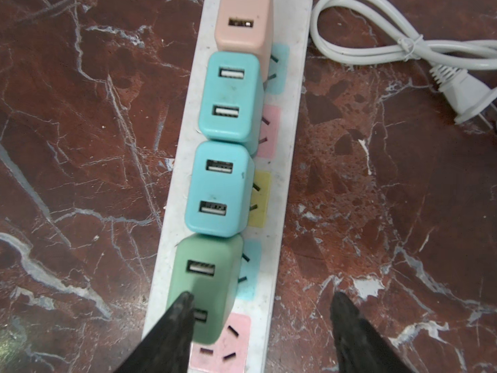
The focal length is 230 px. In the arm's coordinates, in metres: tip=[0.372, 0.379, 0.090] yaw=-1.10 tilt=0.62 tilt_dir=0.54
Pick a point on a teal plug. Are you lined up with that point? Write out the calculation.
Teal plug: pixel (233, 88)
Where the gripper would land if lowered vertically: (261, 270)
Gap right in the image ≈ -0.011 m
Gap up in the image ≈ 0.089 m
Image right, in the arm's axes = (cos(yaw), sin(yaw)) = (cos(-1.10), sin(-1.10)) = (0.454, -0.891)
Image up, in the arm's axes = (-sin(yaw), cos(yaw)) = (0.891, 0.454)
Move = gap right × image right + gap up × image up = -0.011 × (0.454, -0.891) + 0.089 × (0.891, 0.454) = (0.074, 0.050) m
Goal = tip + move = (0.372, 0.379) + (0.074, 0.050) = (0.446, 0.429) m
Length of the move = √(0.074² + 0.050²) = 0.089 m
Lined up (within 0.02 m)? 0.089 ≥ 0.02, so no
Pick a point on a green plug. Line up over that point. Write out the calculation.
Green plug: pixel (209, 257)
Where the gripper would land if lowered vertically: (261, 270)
Gap right in the image ≈ -0.022 m
Gap up in the image ≈ 0.016 m
Image right, in the arm's axes = (cos(yaw), sin(yaw)) = (cos(-1.10), sin(-1.10)) = (0.454, -0.891)
Image up, in the arm's axes = (-sin(yaw), cos(yaw)) = (0.891, 0.454)
Move = gap right × image right + gap up × image up = -0.022 × (0.454, -0.891) + 0.016 × (0.891, 0.454) = (0.004, 0.027) m
Goal = tip + move = (0.372, 0.379) + (0.004, 0.027) = (0.376, 0.406) m
Length of the move = √(0.004² + 0.027²) = 0.027 m
Lined up before the move (within 0.02 m)? 0.027 ≥ 0.02, so no
